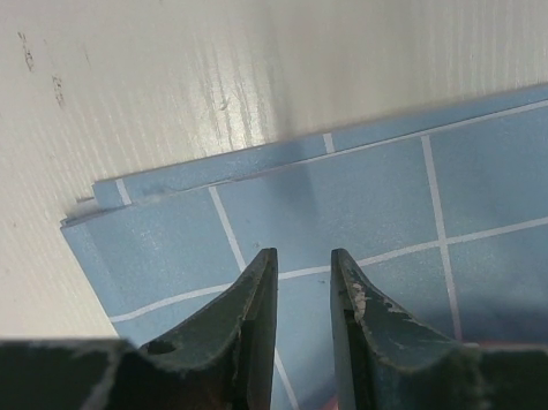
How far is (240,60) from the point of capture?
0.156 meters

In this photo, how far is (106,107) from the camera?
16.7cm

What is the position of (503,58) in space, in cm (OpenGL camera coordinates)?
(7.8, 5.0, -14.6)

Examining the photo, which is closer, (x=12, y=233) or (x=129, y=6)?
(x=129, y=6)

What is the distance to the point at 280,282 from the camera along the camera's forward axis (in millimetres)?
192

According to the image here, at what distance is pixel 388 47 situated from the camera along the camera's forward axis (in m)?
0.149

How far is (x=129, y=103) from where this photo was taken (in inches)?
6.53

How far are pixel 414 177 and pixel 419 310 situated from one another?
0.203ft

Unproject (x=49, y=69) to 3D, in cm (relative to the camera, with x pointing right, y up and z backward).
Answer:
(-7.9, 4.8, -16.4)

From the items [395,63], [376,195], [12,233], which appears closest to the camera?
[395,63]

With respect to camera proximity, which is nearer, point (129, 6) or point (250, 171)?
point (129, 6)

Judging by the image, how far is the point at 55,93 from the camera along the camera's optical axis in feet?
0.549

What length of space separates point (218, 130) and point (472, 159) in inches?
3.71

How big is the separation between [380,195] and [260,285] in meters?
0.079

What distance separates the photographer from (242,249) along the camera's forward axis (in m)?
0.187

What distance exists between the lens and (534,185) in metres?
0.163

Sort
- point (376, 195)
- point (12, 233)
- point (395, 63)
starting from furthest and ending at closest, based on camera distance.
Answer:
1. point (12, 233)
2. point (376, 195)
3. point (395, 63)

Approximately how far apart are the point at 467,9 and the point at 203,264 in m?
0.138

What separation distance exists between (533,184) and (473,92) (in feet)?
0.144

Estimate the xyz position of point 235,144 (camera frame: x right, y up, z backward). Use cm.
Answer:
(-1.4, 2.3, -16.9)

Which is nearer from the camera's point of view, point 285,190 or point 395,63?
point 395,63

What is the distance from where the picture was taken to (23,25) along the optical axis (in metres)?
0.158

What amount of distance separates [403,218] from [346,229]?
0.023 metres
